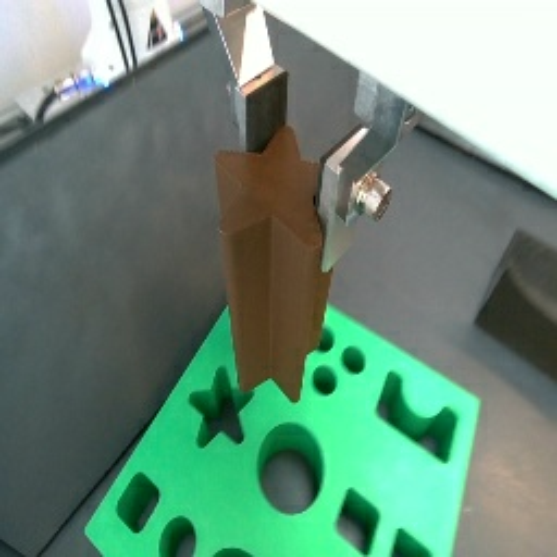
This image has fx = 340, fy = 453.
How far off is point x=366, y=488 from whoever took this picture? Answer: 0.259 meters
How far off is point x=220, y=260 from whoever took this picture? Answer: 0.378 meters
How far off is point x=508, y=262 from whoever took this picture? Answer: 0.410 meters
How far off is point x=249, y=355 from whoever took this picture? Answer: 0.173 meters
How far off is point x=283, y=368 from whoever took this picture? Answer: 0.179 meters
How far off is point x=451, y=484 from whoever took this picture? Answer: 0.259 meters
